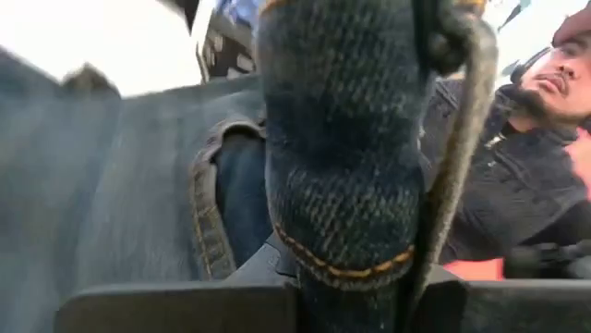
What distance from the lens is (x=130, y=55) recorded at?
1.327 ft

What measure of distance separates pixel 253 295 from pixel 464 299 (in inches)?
1.01

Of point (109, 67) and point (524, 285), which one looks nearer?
point (524, 285)

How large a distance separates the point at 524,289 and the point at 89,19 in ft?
1.658

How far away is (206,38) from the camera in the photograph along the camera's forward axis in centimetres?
61.7

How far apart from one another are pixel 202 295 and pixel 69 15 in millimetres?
468

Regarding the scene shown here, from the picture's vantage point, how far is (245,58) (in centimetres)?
71.2

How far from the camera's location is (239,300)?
3.6 cm

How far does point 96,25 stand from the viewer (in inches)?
15.33

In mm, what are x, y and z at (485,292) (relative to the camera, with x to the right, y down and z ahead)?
(22, 14, 35)

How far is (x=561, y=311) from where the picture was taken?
0.035 m

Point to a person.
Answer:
[535, 176]

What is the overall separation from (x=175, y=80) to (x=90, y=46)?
0.384 feet

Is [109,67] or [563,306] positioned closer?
[563,306]

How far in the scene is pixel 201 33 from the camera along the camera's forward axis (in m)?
0.602

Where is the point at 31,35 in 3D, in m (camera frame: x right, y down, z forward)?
(-0.271, -0.137, 0.302)

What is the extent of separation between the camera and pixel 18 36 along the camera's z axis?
290 millimetres
